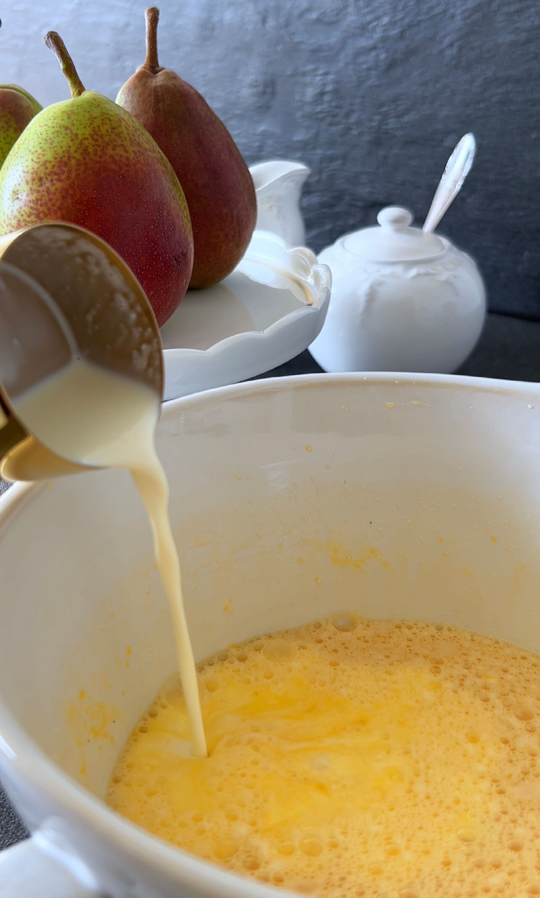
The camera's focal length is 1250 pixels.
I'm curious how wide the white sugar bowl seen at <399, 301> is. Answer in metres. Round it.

0.10

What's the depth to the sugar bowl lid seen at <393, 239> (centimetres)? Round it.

76

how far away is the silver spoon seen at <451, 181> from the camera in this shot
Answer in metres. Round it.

0.77

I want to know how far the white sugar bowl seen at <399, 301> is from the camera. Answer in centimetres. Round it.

74

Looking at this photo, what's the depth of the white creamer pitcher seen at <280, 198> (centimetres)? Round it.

85

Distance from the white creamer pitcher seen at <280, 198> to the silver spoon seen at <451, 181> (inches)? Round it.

5

